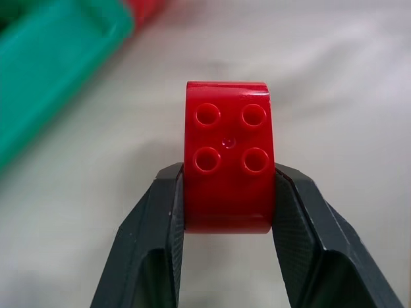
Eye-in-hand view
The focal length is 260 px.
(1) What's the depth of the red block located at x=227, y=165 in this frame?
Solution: That's 87mm.
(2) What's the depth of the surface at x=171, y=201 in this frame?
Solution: That's 71mm.
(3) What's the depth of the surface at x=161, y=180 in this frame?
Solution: That's 78mm.
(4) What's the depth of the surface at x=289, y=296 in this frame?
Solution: That's 74mm.
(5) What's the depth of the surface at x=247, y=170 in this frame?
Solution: That's 86mm.
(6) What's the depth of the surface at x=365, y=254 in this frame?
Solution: That's 60mm.
